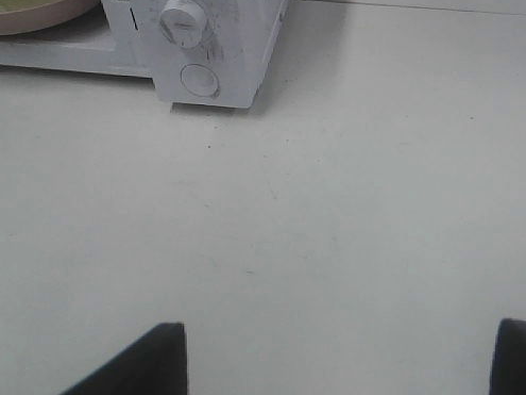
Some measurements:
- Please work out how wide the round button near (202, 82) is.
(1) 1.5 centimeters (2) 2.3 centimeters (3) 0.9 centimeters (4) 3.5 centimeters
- (4)
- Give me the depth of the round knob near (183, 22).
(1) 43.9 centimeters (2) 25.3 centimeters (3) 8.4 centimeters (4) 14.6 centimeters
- (1)
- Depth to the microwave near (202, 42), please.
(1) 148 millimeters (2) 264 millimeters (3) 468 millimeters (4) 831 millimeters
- (3)
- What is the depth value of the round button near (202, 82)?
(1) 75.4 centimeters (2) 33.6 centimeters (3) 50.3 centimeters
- (3)
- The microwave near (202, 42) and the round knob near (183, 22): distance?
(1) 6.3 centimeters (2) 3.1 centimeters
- (2)
